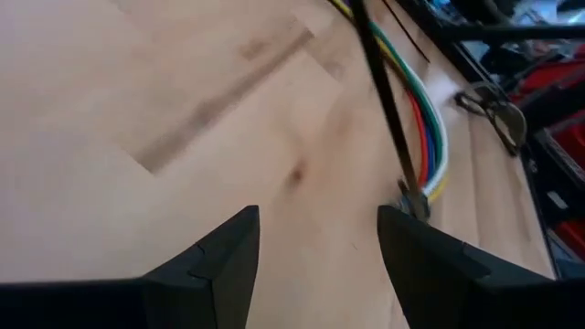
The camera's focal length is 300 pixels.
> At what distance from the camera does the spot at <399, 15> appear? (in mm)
476 mm
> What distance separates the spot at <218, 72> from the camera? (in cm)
16.9 cm
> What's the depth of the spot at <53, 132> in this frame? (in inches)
4.0 in
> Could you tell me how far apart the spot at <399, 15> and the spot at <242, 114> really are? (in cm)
42.9 cm
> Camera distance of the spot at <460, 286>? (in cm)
6.1 cm
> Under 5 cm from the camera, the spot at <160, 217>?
no
